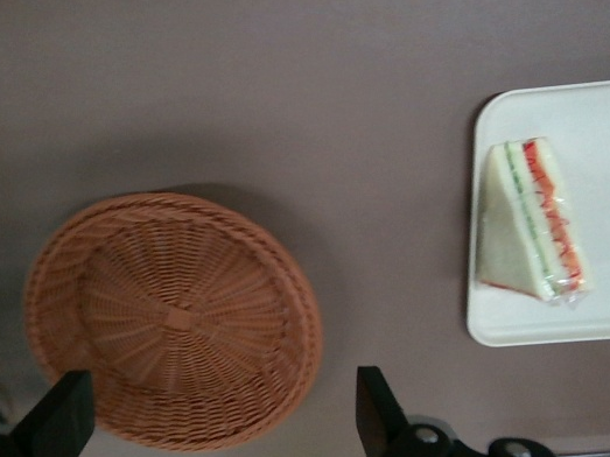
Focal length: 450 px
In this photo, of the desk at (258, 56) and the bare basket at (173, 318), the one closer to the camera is the desk.
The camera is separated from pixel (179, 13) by 0.385m.
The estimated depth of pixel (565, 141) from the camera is 0.427m.
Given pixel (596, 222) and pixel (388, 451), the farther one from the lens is pixel (596, 222).
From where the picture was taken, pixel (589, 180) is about 0.440m away.
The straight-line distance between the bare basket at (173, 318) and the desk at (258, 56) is 0.277m.
